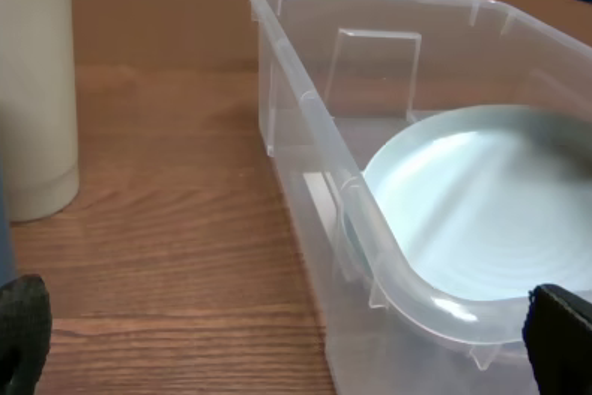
left or right: which way does the plate at <556, 222> go to reach the container at <381, 59>?
Left
With a forward move of 20 centimeters, do the fingertips end up beyond where they'd be level with the container at <381, 59>?
Nope
The plate at <556, 222> stays put while the container at <381, 59> is moved to it. Is that move closer to the camera or farther from the camera?
Closer
